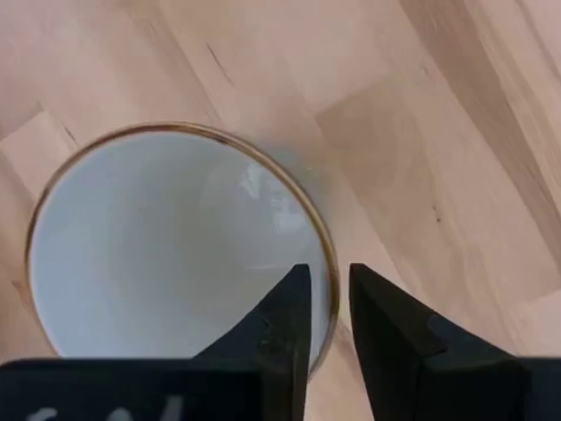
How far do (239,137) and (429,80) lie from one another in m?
0.109

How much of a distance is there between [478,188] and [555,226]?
47mm

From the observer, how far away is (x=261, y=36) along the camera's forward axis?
207 millimetres

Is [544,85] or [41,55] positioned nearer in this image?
[544,85]

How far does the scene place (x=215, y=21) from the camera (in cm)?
20.9

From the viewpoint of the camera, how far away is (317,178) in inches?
8.54

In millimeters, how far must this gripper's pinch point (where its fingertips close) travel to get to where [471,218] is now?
135

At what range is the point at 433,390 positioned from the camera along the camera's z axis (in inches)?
2.16

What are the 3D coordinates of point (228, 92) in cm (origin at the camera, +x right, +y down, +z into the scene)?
(-2.9, -6.7, 21.6)

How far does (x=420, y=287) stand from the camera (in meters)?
0.219

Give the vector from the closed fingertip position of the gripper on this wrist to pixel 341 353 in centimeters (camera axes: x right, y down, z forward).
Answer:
(2.3, 7.1, 12.7)

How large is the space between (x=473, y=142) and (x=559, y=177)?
0.162ft

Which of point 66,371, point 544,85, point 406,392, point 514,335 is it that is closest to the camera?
point 66,371

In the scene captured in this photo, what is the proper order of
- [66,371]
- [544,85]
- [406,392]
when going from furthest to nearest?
[544,85] → [406,392] → [66,371]

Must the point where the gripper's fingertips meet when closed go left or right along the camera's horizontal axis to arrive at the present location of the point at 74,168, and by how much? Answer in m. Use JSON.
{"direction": "left", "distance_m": 0.076}

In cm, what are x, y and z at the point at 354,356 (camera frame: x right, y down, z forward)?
(4.7, 9.2, 23.5)

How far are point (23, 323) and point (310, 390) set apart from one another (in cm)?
20.6

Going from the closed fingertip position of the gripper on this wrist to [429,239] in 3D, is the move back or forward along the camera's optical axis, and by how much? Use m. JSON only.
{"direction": "forward", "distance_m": 0.104}

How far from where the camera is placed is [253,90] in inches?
8.40

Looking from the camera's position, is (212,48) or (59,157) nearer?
(212,48)

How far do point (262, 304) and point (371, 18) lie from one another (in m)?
0.176

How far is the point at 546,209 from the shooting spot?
0.652 feet

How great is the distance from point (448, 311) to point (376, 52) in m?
0.154

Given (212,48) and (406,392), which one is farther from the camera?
(212,48)

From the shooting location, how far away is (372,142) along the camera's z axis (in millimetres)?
208

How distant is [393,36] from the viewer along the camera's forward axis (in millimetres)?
195

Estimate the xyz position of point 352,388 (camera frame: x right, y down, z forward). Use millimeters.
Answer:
(46, 115, 239)
